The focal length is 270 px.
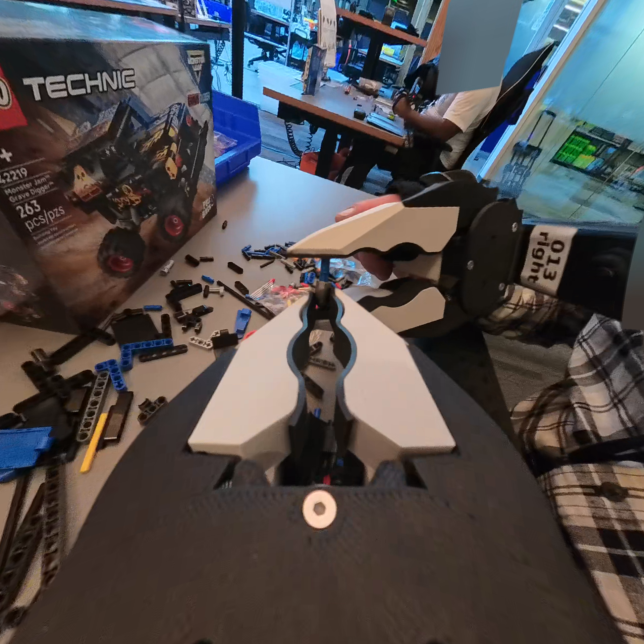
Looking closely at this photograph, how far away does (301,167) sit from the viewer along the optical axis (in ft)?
6.56

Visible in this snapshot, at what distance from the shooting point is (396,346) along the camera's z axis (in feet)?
0.31

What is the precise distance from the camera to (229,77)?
327.9 centimetres

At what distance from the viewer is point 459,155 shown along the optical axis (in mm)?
1722

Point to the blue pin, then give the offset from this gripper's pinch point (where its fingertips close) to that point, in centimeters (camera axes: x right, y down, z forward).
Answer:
[324,270], offset (0.1, -1.1, -1.2)

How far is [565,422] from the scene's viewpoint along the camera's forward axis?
237mm

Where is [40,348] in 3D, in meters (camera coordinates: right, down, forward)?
(-0.235, 0.022, 0.226)

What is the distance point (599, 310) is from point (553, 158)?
463.0cm

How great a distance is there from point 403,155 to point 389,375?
201.2 centimetres

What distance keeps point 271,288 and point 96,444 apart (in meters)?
0.21

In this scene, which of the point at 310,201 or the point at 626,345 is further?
the point at 310,201

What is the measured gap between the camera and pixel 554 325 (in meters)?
0.31

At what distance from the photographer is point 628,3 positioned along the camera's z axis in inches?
90.66

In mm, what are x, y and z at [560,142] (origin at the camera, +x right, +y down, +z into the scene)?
(2823, -2118, 3192)

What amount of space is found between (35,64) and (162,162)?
0.12 meters

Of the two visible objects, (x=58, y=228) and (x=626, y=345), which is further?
(x=626, y=345)

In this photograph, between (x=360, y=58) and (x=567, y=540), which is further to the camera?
(x=360, y=58)

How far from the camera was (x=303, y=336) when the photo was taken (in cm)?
10.3
